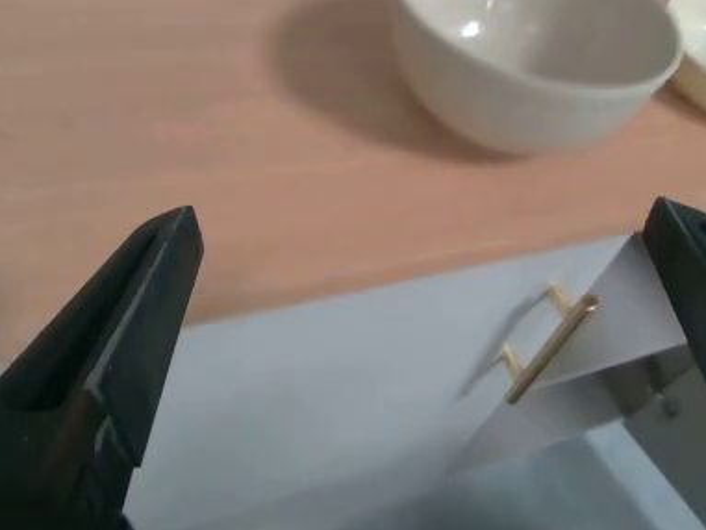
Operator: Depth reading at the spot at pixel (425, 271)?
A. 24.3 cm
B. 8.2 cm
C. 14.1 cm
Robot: A.
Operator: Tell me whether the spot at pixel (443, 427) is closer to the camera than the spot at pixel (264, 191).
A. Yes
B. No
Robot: B.
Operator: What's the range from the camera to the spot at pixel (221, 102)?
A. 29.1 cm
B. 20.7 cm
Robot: A.
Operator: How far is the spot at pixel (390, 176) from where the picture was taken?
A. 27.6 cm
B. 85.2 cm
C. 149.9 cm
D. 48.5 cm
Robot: A.
